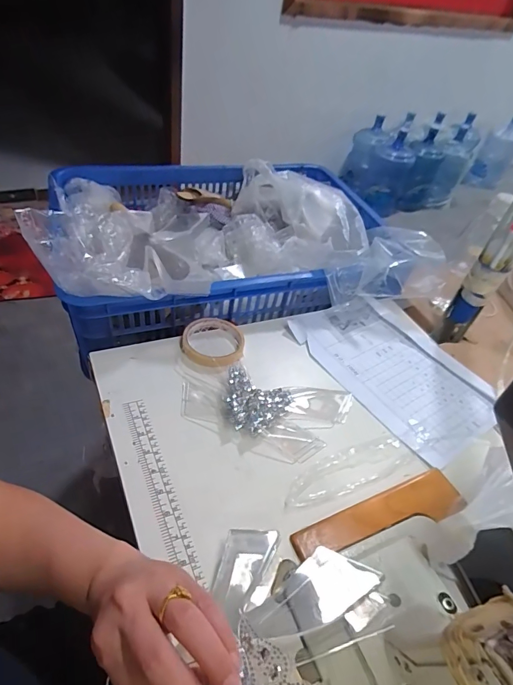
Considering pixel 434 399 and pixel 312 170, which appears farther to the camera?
pixel 312 170

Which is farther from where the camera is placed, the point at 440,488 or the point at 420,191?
the point at 420,191

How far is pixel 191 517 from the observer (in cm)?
39.9

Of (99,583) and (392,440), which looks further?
(392,440)

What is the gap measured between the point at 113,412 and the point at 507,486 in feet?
1.35

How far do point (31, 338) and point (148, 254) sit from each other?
1.14m

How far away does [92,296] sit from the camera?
52.8cm

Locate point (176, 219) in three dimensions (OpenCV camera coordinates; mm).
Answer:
(-137, -207, 693)

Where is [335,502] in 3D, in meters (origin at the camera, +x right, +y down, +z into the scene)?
(0.087, 0.178, 0.439)

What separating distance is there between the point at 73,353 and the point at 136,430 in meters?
1.18

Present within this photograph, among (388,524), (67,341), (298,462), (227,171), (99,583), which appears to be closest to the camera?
(99,583)

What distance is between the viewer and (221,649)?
0.658ft

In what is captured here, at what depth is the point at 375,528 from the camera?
41.2cm

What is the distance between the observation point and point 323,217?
31.48 inches

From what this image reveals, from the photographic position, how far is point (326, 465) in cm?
46.7

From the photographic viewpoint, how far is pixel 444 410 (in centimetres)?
57.1

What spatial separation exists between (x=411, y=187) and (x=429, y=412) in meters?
2.33

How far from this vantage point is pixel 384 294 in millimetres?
682

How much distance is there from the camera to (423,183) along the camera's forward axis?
2.60 metres

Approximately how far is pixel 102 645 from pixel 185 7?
2.24 m

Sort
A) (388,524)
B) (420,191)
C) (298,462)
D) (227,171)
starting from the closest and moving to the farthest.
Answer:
(388,524), (298,462), (227,171), (420,191)

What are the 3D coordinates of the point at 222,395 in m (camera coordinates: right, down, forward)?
(-0.045, 0.069, 0.513)

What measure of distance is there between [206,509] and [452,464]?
30.9 cm
